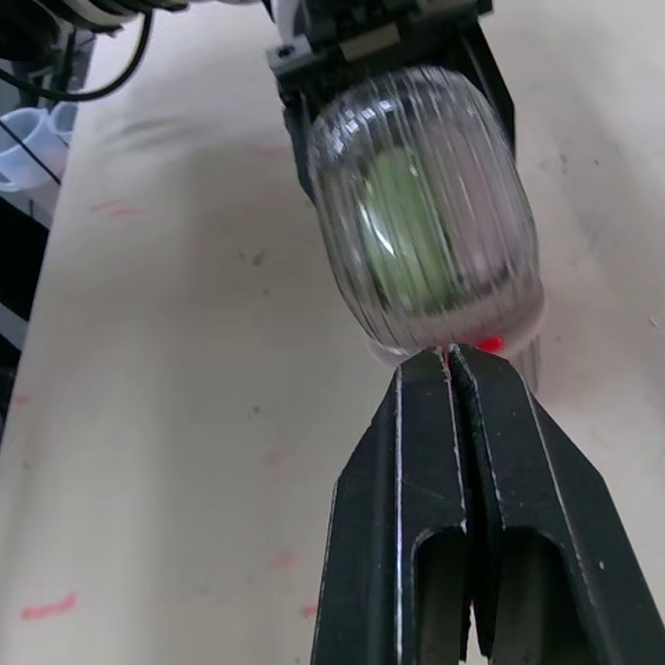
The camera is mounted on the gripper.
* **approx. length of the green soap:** 4 cm
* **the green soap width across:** 2 cm
